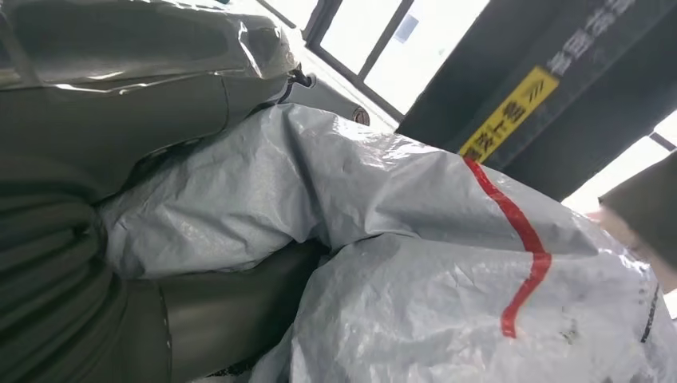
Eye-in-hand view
> Give me the depth of the spot at (481,152).
10 inches
> dist the spot at (516,171) to the spot at (481,152)?
1 inch
> Depth estimate for the spot at (516,171), please.
10 inches
